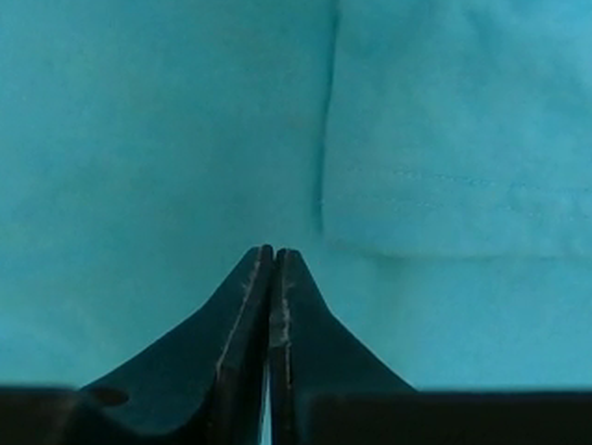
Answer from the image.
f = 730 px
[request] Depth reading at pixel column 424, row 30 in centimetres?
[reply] 14.6
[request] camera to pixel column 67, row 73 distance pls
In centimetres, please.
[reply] 16.5
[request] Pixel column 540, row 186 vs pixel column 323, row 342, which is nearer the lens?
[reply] pixel column 323, row 342
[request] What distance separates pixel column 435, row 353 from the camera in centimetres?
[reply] 18.7
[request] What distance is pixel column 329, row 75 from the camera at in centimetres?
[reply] 16.3
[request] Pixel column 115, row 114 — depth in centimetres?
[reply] 16.8
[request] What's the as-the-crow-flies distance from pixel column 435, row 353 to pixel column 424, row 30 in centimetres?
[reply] 8.4
